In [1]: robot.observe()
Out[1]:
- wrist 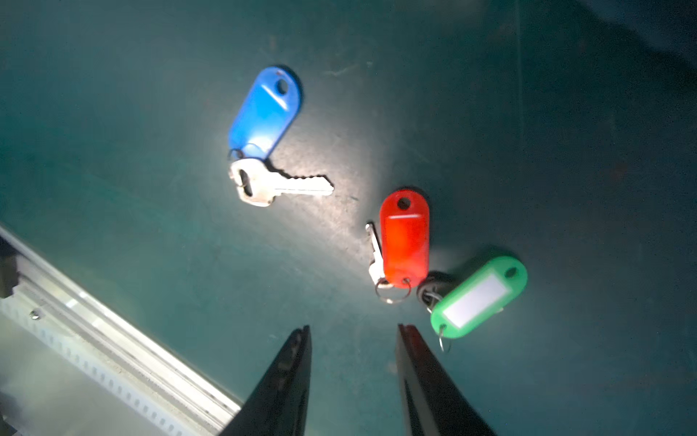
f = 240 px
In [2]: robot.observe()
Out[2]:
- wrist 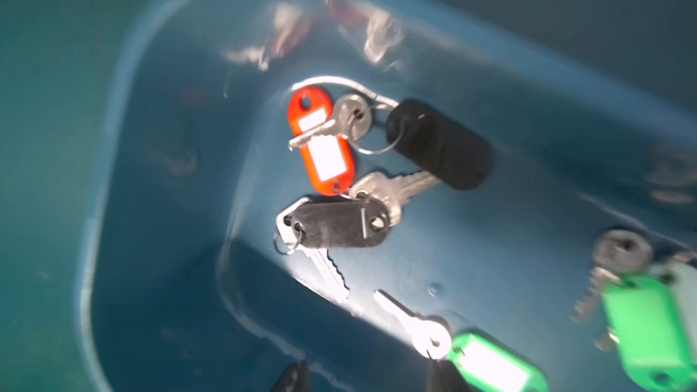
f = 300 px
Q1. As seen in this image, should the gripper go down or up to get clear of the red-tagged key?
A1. down

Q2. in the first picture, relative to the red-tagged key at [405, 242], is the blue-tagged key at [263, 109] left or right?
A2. left

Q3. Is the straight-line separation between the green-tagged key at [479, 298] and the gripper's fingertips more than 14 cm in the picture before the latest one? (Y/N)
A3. N

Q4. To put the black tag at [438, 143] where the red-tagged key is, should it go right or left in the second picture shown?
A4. left

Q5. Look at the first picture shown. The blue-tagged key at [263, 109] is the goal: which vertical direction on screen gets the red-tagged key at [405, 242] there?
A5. up

